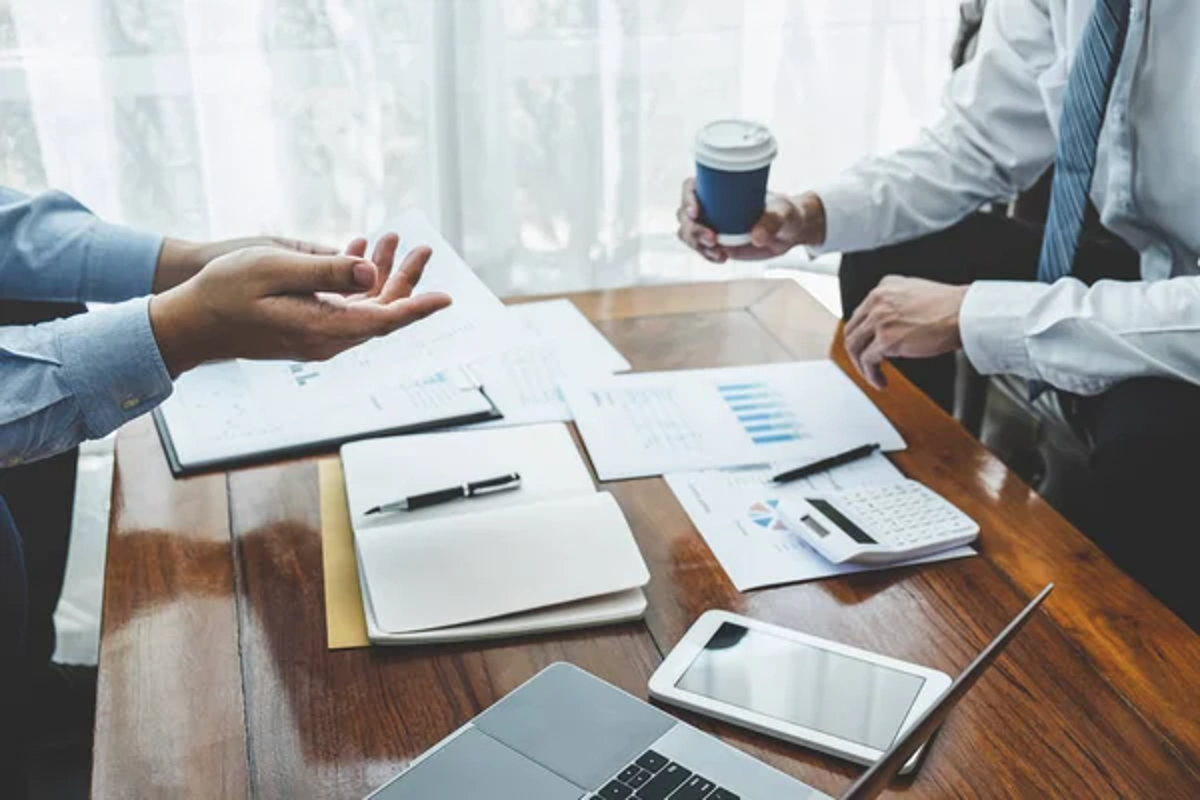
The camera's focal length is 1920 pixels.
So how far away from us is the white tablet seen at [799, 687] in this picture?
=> Roughly 1.36 m from the viewpoint.
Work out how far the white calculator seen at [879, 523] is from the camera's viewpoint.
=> That's 1.54 m.
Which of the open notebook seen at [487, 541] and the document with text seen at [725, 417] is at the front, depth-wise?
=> Closer: the open notebook
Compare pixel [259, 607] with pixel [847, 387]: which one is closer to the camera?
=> That would be pixel [259, 607].
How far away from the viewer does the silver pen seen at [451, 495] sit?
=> It's roughly 1.58 m from the lens.
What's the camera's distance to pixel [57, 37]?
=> Maybe 2.14 m.
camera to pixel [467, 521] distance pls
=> I'd say 1.54 m.
